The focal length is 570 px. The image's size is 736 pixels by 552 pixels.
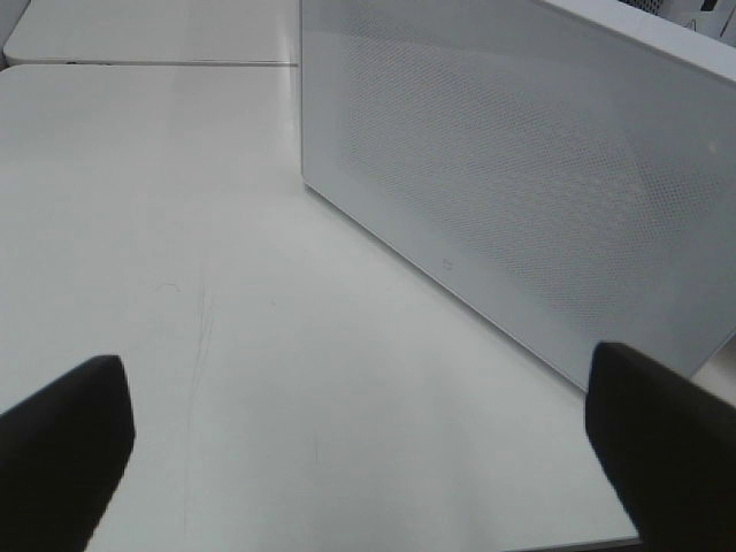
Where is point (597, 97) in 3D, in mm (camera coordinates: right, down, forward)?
(118, -78, 290)

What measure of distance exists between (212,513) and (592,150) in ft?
1.013

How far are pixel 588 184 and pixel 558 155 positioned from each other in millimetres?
23

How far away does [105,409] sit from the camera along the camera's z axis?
0.358 feet

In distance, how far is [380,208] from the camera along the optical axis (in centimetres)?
47.9

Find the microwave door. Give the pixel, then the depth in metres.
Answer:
[518,196], 0.361 metres

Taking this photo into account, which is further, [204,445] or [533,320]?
[533,320]

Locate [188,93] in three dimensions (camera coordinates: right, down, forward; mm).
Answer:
(-204, -181, 657)

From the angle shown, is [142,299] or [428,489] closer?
[428,489]

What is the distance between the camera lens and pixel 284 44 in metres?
0.744

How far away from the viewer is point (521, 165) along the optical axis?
0.347 metres

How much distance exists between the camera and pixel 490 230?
395 millimetres

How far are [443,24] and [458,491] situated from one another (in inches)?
11.46

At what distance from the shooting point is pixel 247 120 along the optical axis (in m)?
0.628

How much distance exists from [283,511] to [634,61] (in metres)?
0.319

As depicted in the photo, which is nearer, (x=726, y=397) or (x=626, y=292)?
(x=626, y=292)

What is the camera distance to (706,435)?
8.5 cm

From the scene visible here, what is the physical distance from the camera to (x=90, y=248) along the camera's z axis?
49.1cm
